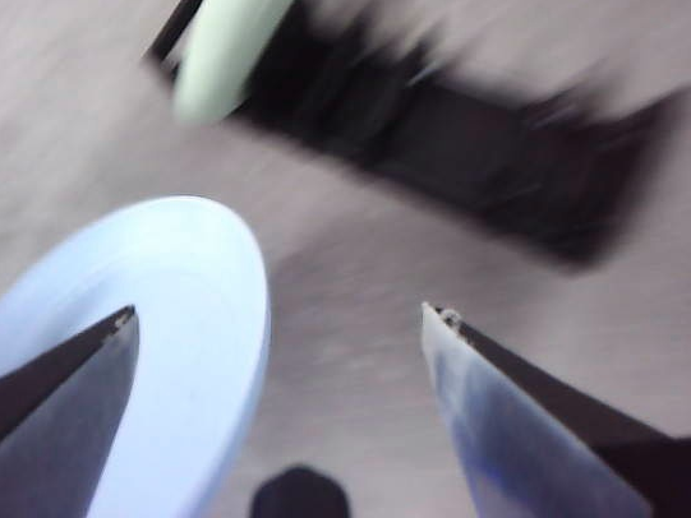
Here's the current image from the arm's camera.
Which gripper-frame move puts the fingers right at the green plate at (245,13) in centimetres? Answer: 3.2 centimetres left, 5.5 centimetres up and 30.9 centimetres forward, relative to the hand.
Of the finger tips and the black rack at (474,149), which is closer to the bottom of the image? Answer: The finger tips are closer to the bottom edge than the black rack at (474,149).
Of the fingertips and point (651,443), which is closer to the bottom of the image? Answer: Point (651,443) is nearer the bottom of the image than the fingertips.
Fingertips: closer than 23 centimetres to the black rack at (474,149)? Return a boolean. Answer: false
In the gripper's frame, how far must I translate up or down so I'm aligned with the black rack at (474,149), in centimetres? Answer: In the tool frame, the vertical correction needed to align with the black rack at (474,149) is 5.4 centimetres down.
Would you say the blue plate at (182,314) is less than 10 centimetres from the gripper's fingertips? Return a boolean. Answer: false
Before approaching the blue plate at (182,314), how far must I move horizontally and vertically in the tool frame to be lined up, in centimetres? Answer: The sideways and vertical offset from the gripper's axis to the blue plate at (182,314) is 5.7 centimetres left and 8.6 centimetres down.
